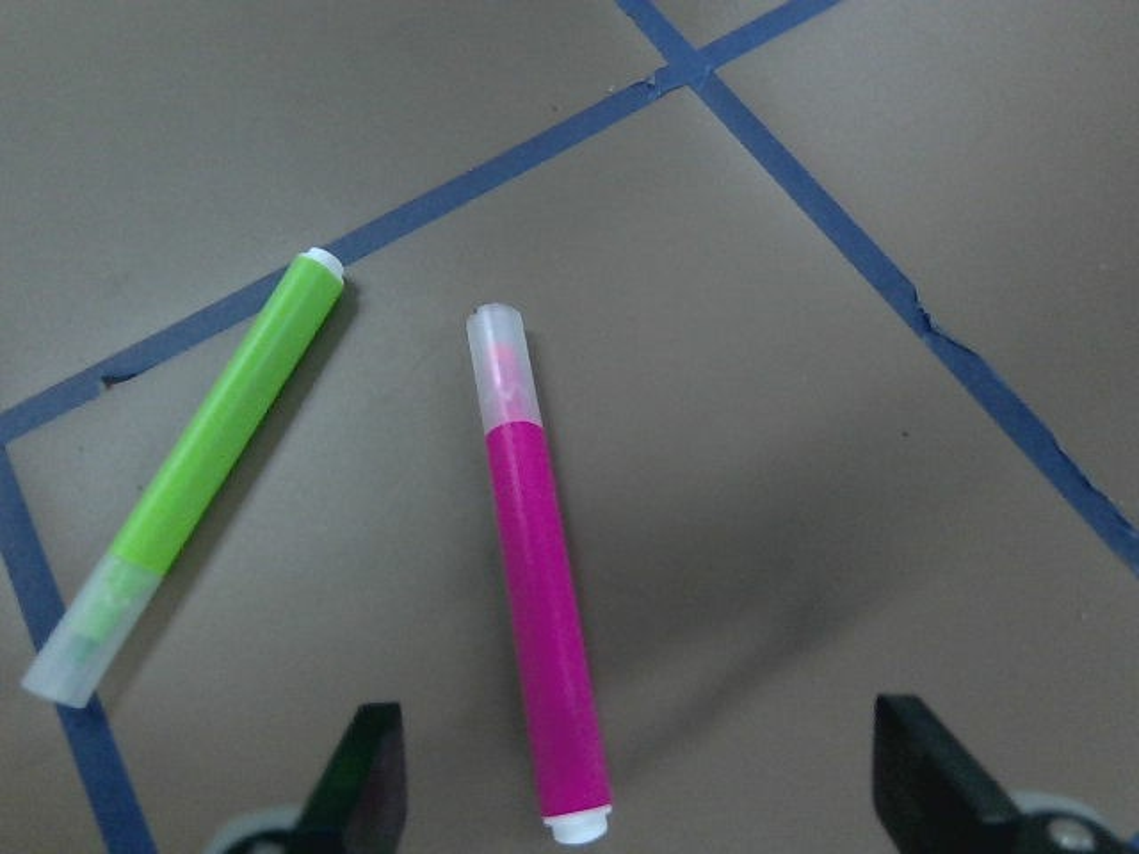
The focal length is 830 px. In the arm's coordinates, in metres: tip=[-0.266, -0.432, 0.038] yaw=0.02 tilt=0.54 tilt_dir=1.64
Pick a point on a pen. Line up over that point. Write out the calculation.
Pen: pixel (543, 659)
Spot straight below the gripper: (629, 739)
Error right in the picture ≈ -0.020 m
Error up in the picture ≈ 0.016 m
Picture right, in the arm's axes = (cos(yaw), sin(yaw)) = (cos(0.02), sin(0.02)) = (1.000, 0.020)
Picture up, in the arm's axes = (-sin(yaw), cos(yaw)) = (-0.020, 1.000)
Move = error right × picture right + error up × picture up = -0.020 × (1.000, 0.020) + 0.016 × (-0.020, 1.000) = (-0.020, 0.016) m
New position = tip + move = (-0.266, -0.432) + (-0.020, 0.016) = (-0.286, -0.416) m
Distance to move = √((-0.020)² + 0.016²) = 0.026 m
Already lined up (within 0.02 m)? 0.026 ≥ 0.02, so no
